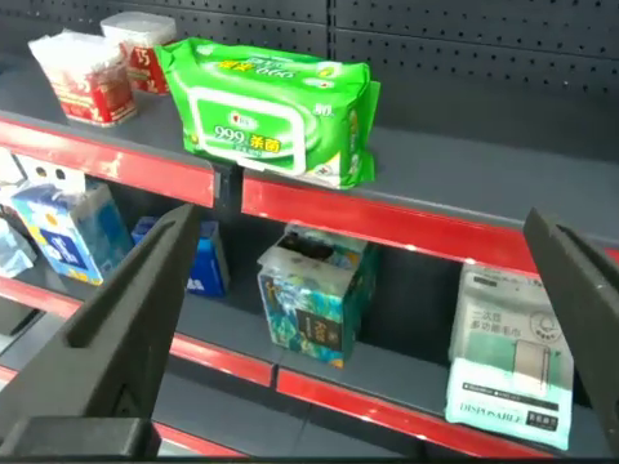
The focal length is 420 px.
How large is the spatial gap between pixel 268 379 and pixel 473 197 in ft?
1.566

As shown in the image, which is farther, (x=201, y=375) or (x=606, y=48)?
(x=201, y=375)

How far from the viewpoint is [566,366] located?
60.8 cm

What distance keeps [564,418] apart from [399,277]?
349 mm

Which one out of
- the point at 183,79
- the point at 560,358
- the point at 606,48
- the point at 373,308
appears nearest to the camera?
the point at 183,79

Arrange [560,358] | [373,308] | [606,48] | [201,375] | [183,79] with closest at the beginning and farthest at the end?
[183,79] < [606,48] < [560,358] < [373,308] < [201,375]

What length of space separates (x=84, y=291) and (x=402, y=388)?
24.96 inches

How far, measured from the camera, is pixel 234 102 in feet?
1.232

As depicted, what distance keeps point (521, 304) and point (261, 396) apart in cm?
65.3

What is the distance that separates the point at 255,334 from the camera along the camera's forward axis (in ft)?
2.482

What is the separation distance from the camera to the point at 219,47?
0.415 metres

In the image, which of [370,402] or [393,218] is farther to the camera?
[370,402]

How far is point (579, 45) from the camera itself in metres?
0.513

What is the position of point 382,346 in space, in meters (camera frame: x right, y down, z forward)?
(0.126, 0.198, 0.728)

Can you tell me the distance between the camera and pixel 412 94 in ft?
1.851

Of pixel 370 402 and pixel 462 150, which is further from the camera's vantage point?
pixel 370 402

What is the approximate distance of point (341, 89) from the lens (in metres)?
0.354

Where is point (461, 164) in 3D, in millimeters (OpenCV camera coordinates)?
(159, -71, 441)

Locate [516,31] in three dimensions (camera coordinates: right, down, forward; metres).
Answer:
(0.263, -0.255, 0.529)

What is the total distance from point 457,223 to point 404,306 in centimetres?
42.5

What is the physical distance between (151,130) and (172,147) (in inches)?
1.97

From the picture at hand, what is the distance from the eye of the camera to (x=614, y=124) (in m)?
0.493

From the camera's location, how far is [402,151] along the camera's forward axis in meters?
0.463
